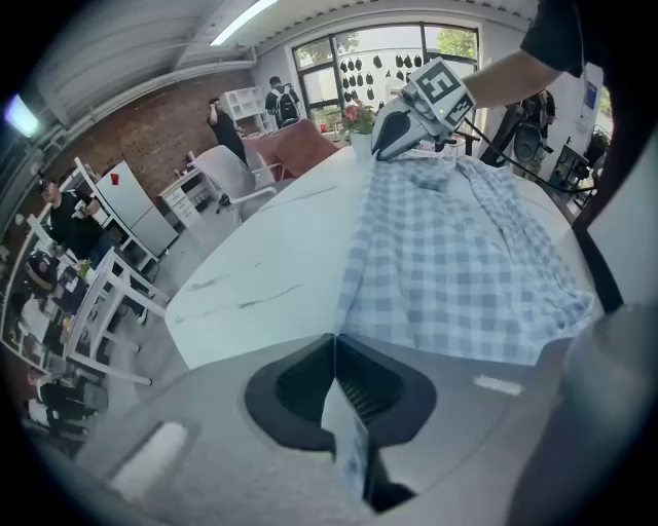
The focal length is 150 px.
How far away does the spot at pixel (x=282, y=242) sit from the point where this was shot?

Roughly 21.3 centimetres from the viewpoint.

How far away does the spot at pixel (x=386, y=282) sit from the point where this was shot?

Roughly 14.2 centimetres from the viewpoint.

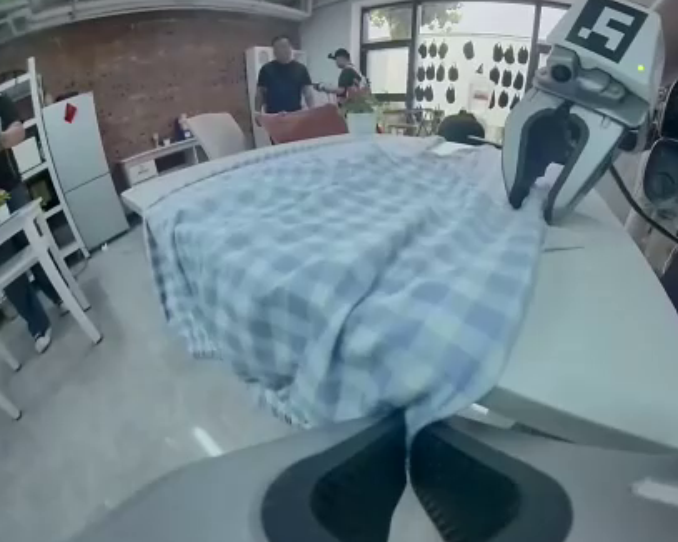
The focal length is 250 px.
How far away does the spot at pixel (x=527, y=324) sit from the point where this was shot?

Roughly 8.4 centimetres from the viewpoint.

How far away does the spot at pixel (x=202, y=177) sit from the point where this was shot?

Roughly 37.3 centimetres from the viewpoint.

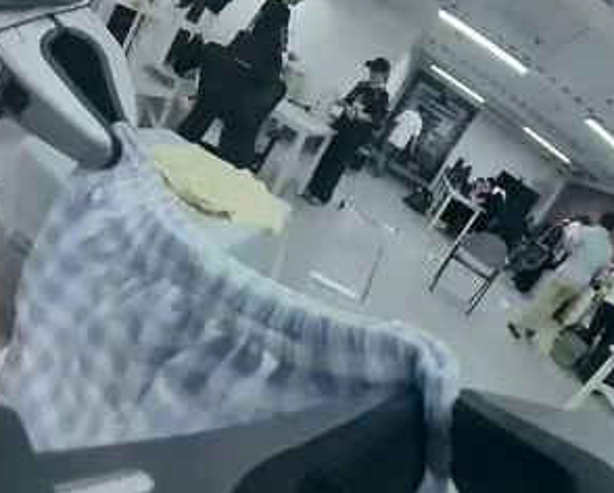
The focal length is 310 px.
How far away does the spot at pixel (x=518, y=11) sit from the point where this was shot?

Roughly 225.3 centimetres from the viewpoint.

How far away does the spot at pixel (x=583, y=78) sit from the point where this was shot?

Roughly 236.4 centimetres from the viewpoint.

